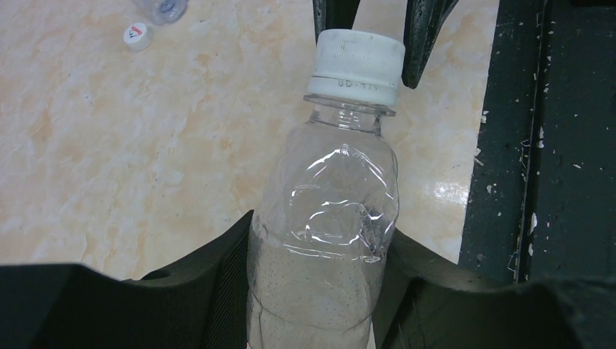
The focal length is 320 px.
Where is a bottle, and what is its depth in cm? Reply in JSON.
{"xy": [326, 214], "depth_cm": 9.2}
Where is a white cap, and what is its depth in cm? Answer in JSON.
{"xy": [360, 57], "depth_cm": 9.2}
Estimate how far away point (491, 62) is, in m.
0.273
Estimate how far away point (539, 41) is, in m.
0.269
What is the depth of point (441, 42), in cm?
27.4
